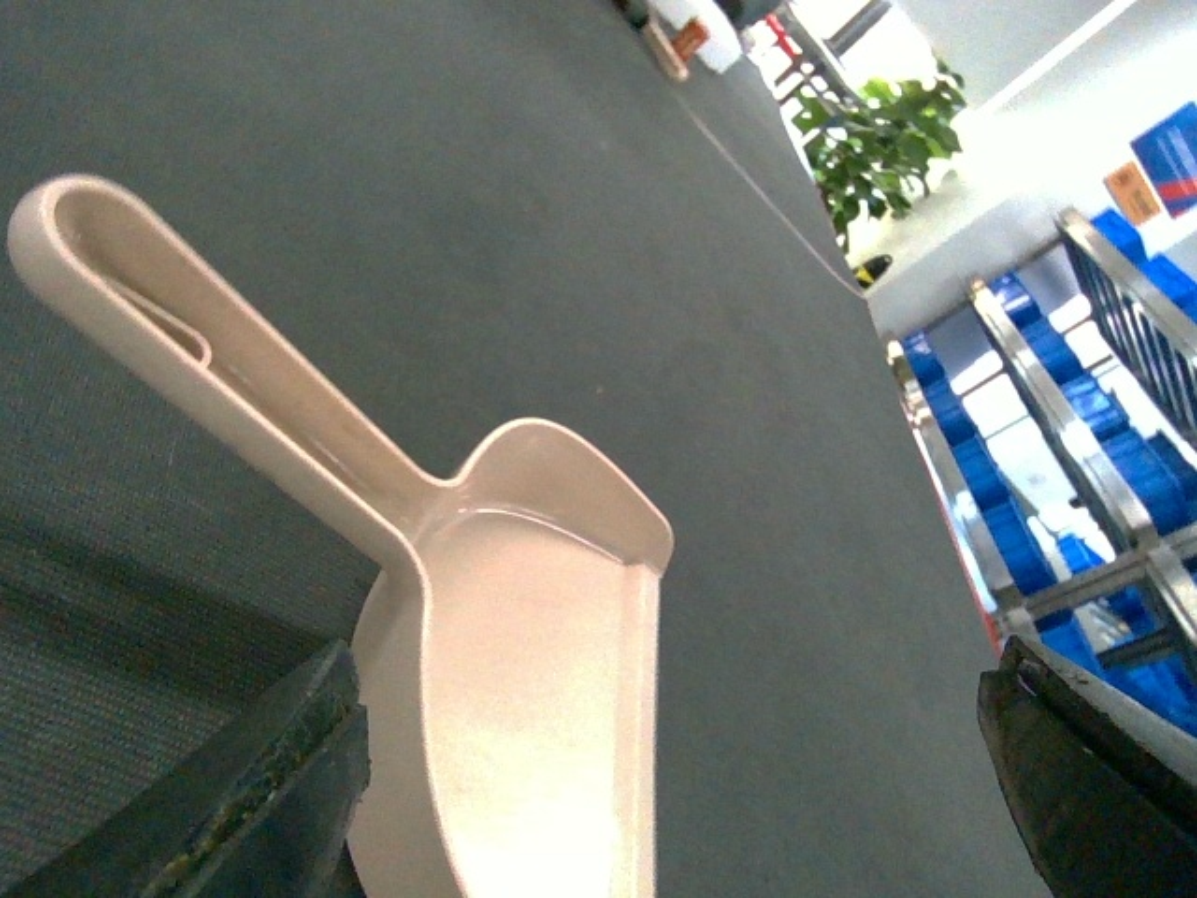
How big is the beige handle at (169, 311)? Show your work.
Real span ~ 12.3 cm
Edge pixels: (24, 197), (417, 506)
Span in pixels = sqrt((417 - 24)**2 + (506 - 197)**2) = 500 px
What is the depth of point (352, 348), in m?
0.349
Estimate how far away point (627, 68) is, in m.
1.075
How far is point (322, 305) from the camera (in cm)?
35.0
